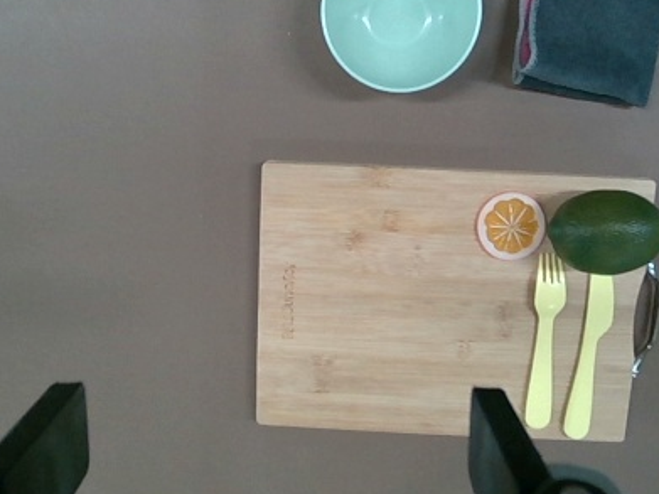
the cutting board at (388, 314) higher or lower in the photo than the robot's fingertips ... higher
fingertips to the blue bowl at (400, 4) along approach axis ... 37.5 cm
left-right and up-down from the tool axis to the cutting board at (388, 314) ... 6.7 cm to the right and 11.3 cm down
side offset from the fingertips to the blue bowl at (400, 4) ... 7.2 cm to the right
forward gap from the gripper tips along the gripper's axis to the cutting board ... 38.7 cm
